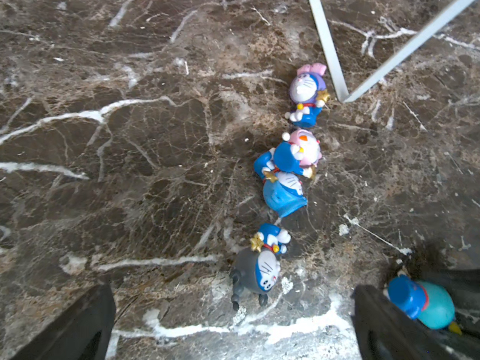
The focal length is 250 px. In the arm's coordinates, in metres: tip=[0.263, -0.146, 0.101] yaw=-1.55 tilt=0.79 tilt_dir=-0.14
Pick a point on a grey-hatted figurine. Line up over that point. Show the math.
Grey-hatted figurine: pixel (258, 268)
Spot straight below the gripper: (212, 269)
Error right in the picture ≈ 0.027 m
Error up in the picture ≈ 0.003 m
Picture right, in the arm's axes = (cos(yaw), sin(yaw)) = (cos(-1.55), sin(-1.55)) = (0.021, -1.000)
Picture up, in the arm's axes = (-sin(yaw), cos(yaw)) = (1.000, 0.021)
Move = error right × picture right + error up × picture up = 0.027 × (0.021, -1.000) + 0.003 × (1.000, 0.021) = (0.004, -0.027) m
New position = tip + move = (0.263, -0.146) + (0.004, -0.027) = (0.267, -0.173) m
Length of the move = √(0.004² + (-0.027)²) = 0.027 m
Already lined up (within 0.02 m)? 0.027 ≥ 0.02, so no
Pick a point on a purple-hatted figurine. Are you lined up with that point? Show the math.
Purple-hatted figurine: pixel (305, 92)
Spot straight below the gripper: (212, 269)
Error right in the picture ≈ 0.073 m
Error up in the picture ≈ 0.127 m
Picture right, in the arm's axes = (cos(yaw), sin(yaw)) = (cos(-1.55), sin(-1.55)) = (0.021, -1.000)
Picture up, in the arm's axes = (-sin(yaw), cos(yaw)) = (1.000, 0.021)
Move = error right × picture right + error up × picture up = 0.073 × (0.021, -1.000) + 0.127 × (1.000, 0.021) = (0.129, -0.070) m
New position = tip + move = (0.263, -0.146) + (0.129, -0.070) = (0.392, -0.216) m
Length of the move = √(0.129² + (-0.070)²) = 0.147 m
Lined up (within 0.02 m)? 0.147 ≥ 0.02, so no
